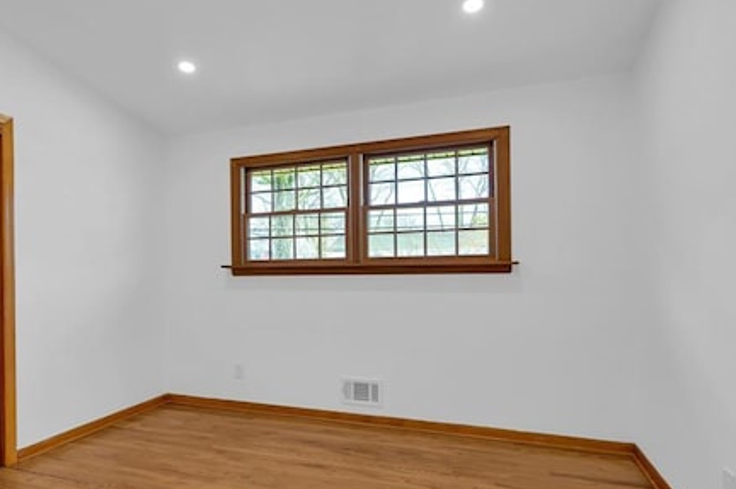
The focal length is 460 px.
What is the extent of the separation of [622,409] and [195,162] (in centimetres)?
377

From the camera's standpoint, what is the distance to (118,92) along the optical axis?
11.1 feet

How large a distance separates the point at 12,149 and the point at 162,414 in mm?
2310

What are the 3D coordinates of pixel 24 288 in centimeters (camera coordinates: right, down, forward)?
(-220, 28, 264)

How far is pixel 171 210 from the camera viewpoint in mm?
4033

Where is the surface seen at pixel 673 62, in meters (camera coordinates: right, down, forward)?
(1.40, -0.84, 2.39)

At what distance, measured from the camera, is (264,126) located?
3.85 metres

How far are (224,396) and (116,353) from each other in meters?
0.97

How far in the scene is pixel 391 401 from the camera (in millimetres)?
3437

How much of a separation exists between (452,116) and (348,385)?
216 cm

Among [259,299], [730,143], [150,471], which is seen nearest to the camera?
[730,143]

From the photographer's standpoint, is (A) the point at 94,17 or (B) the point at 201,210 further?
(B) the point at 201,210

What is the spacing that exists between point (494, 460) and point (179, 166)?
3.45 m

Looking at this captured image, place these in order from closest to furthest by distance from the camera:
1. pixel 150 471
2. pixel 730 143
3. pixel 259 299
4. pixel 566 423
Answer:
pixel 730 143, pixel 150 471, pixel 566 423, pixel 259 299

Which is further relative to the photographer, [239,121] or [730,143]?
[239,121]

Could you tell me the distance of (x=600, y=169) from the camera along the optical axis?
10.6 ft

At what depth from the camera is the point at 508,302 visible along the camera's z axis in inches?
130

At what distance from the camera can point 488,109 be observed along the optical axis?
3.41 m

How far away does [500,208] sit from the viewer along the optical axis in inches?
131

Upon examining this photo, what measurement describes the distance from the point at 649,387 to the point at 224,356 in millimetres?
3038

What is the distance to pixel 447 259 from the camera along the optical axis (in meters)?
3.39

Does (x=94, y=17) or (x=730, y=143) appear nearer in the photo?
(x=730, y=143)

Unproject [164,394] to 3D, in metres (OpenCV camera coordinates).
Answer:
(-1.88, 1.38, 3.89)
